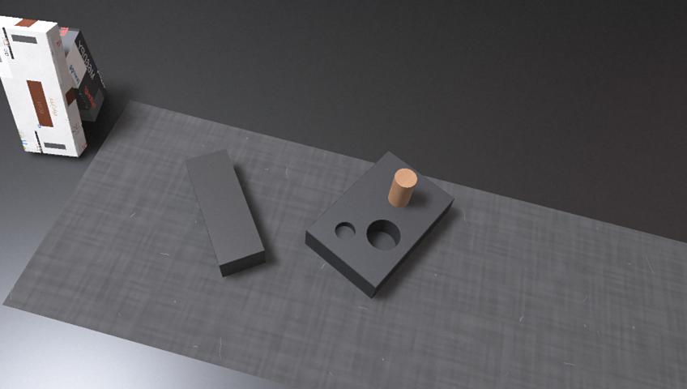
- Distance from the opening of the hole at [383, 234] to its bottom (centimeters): 2.1
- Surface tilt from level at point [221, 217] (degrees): 0
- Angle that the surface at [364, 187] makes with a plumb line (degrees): 90
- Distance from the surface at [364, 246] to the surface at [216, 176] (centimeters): 13.5
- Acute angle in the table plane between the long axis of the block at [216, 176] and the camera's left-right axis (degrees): 67
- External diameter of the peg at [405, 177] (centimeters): 1.8
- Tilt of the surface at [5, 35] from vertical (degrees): 20
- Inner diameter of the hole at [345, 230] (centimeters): 1.6
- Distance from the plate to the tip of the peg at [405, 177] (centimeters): 3.1
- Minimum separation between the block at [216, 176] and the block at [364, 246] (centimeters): 3.6
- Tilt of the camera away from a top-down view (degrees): 32
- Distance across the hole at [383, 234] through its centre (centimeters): 2.8
